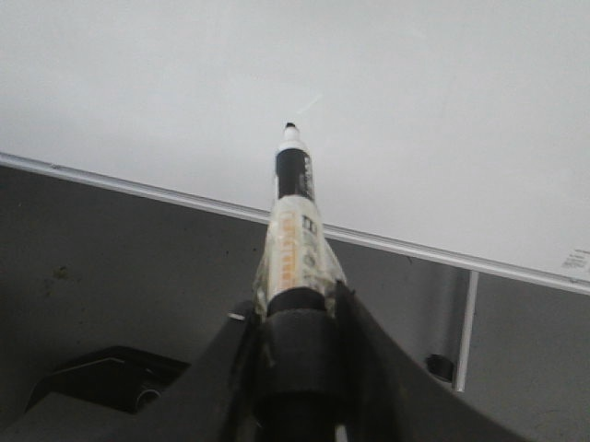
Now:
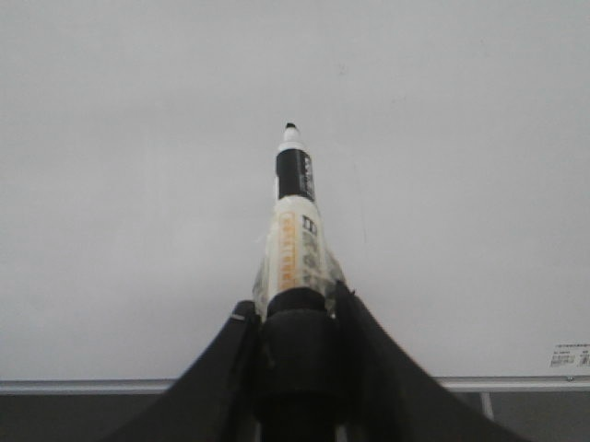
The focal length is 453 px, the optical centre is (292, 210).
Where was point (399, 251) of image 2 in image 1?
[468, 131]
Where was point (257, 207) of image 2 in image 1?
[349, 56]
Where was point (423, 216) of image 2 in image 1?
[505, 101]
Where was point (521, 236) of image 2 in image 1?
[589, 141]
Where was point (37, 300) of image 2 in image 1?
[119, 101]
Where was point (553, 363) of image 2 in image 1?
[565, 264]
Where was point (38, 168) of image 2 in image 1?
out of view
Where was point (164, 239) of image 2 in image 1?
[251, 69]
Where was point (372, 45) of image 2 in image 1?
out of view
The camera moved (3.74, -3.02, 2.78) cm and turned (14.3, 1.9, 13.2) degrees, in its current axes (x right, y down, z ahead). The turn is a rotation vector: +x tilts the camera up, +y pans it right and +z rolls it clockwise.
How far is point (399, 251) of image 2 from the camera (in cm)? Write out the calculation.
In image 1: (468, 131)
Lens distortion: small
Without the rotation = (468, 131) rotated by (-14.3, -1.9, -13.2) degrees = (438, 209)
Parallax in y = 209 − 251 = -42 px
Pixels from centre = 209 − 210 = -1 px
Depth = (focal length × move down − pixels from centre × move ahead) / parallax = (453 × (-3.02) − (-1) × 2.78) / (-42) = (-1368.06 − (-2.78)) / (-42) = -1365.28 / (-42) = 32.5 cm
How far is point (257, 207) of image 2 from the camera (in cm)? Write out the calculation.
In image 1: (349, 56)
Lens distortion: small
Without the rotation = (349, 56) rotated by (-14.3, -1.9, -13.2) degrees = (309, 167)
Parallax in x = 309 − 257 = 52 px
Pixels from centre = 309 − 292 = 17 px
Depth = (focal length × move right − pixels from centre × move ahead) / parallax = (453 × 3.74 − 17 × 2.78) / 52 = (1694.22 − 47.26) / 52 = 1646.96 / 52 = 31.7 cm
